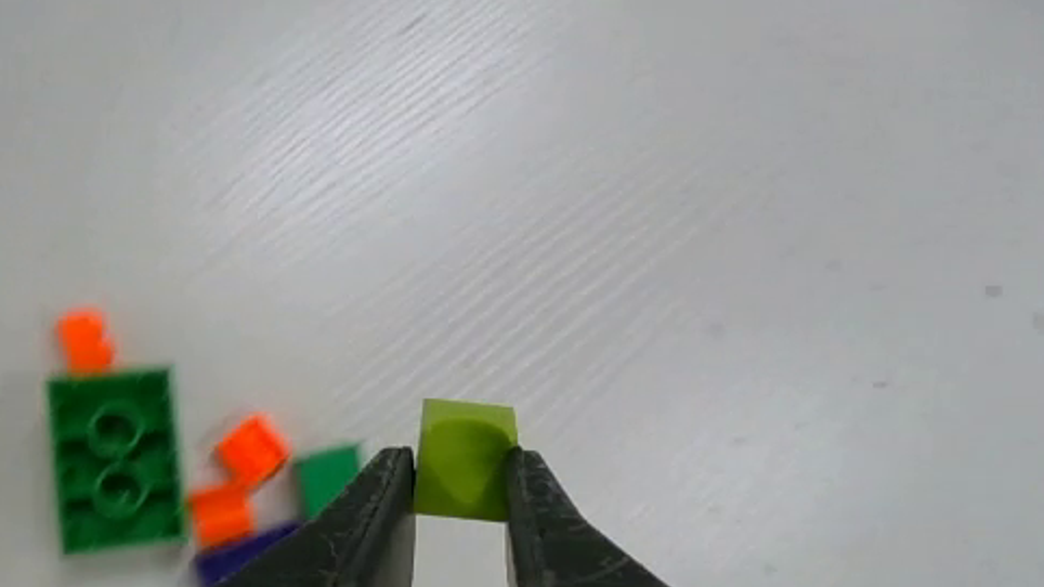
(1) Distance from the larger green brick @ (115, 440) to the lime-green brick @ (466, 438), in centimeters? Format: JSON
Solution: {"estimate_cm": 12.8}
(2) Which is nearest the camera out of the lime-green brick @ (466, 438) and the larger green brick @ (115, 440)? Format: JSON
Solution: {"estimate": "lime-green brick"}
